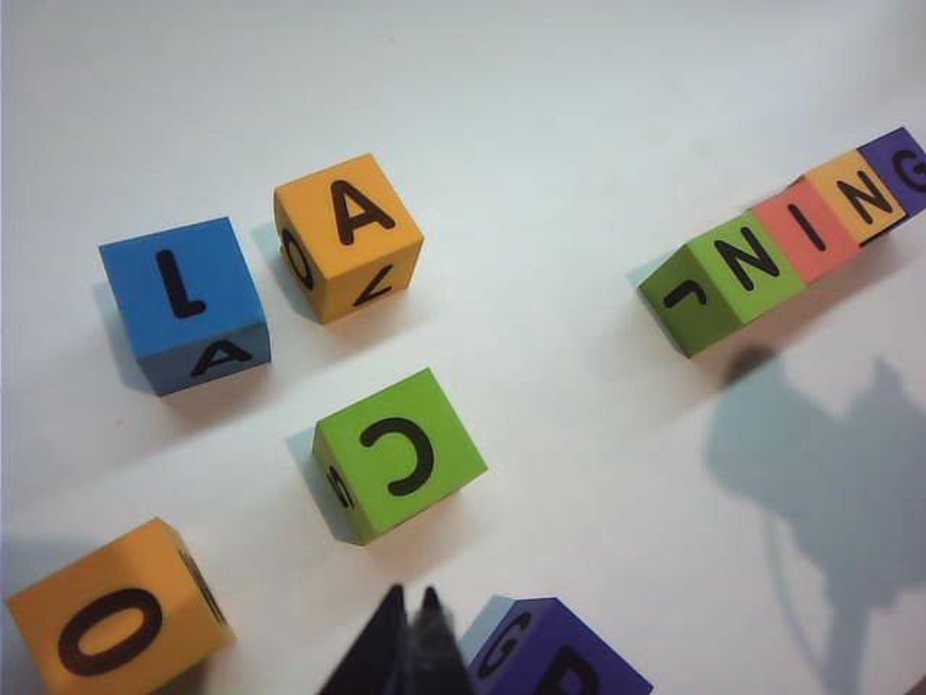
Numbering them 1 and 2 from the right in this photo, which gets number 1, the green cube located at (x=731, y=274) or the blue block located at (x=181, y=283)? the green cube
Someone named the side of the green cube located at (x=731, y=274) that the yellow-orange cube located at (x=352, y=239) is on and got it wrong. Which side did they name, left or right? right
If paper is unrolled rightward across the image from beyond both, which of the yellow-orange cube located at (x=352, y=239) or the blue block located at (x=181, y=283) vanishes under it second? the yellow-orange cube
